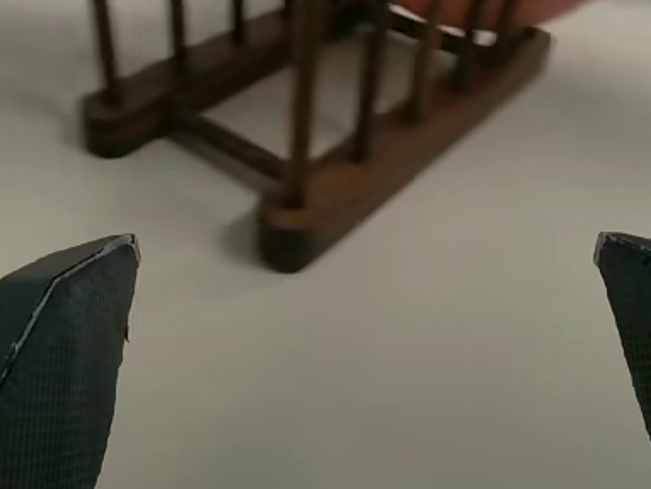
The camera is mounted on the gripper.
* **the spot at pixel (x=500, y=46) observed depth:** 31 centimetres
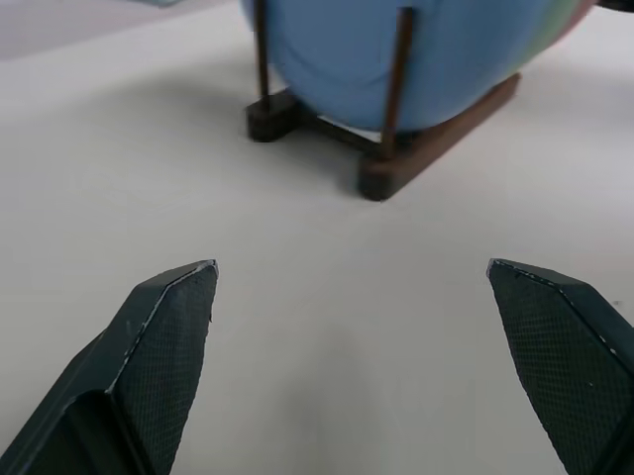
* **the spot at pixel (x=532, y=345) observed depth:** 8 centimetres
